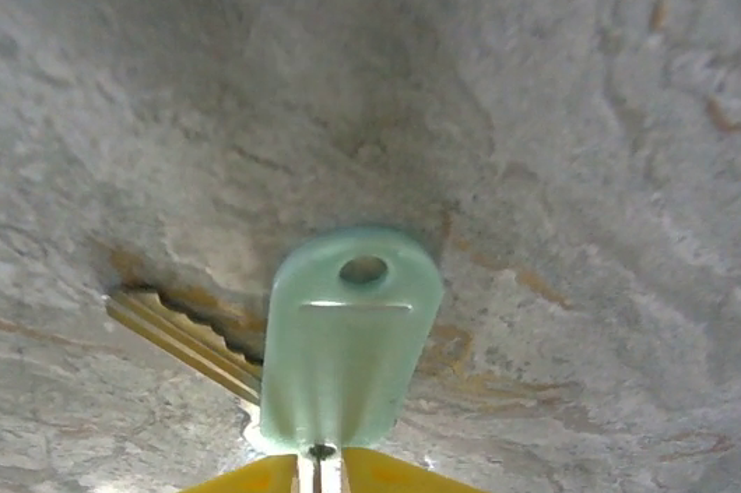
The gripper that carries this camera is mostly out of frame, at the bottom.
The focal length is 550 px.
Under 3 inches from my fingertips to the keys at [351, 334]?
Yep
